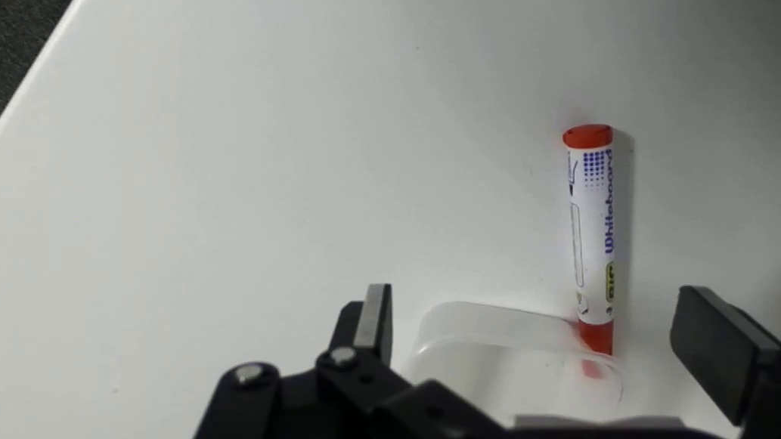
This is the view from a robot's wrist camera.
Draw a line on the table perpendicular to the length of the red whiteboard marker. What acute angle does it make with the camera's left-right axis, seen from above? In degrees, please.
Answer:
10 degrees
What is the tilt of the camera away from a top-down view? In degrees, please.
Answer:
21 degrees
